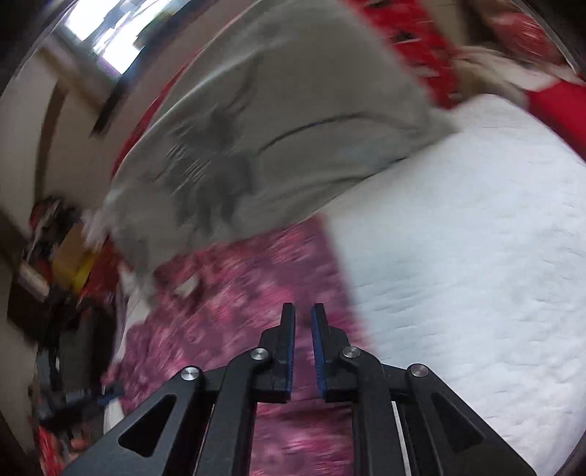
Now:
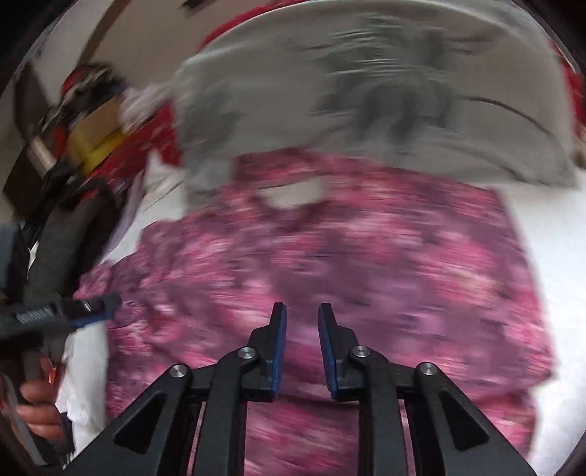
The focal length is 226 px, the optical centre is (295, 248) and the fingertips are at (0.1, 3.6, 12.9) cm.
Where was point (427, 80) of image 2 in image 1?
[228, 158]
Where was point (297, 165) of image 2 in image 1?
[186, 264]
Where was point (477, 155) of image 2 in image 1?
[297, 191]
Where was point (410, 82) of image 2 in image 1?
[215, 172]
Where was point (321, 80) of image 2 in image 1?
[171, 199]
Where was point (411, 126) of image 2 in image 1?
[233, 205]
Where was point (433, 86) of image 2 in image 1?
[231, 163]
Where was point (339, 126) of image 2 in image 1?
[195, 228]
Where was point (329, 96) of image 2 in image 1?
[179, 209]
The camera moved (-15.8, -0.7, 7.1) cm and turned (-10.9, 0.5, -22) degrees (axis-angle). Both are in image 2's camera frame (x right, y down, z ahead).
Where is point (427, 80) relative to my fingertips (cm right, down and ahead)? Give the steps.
Same point in image 1: (228, 158)
Lens distortion: too large to triangulate
Depth by eye ≈ 14.1 cm
Right of the camera ≈ 12.5 cm
Down from the camera ≈ -16.0 cm
Offset = (right, down, depth) − fingertips = (12.5, -16.0, 14.1) − (0.1, 3.6, 12.9) = (12.4, -19.6, 1.2) cm
If I closed now, would that point be between the fingertips? no
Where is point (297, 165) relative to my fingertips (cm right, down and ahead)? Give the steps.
Same point in image 1: (186, 264)
Lens distortion: too large to triangulate
Depth by eye ≈ 23.4 cm
Right of the camera ≈ 0.1 cm
Down from the camera ≈ -9.0 cm
Offset = (right, down, depth) − fingertips = (0.1, -9.0, 23.4) − (0.1, 3.6, 12.9) = (0.0, -12.6, 10.5) cm
If I closed now, would that point be between the fingertips? no
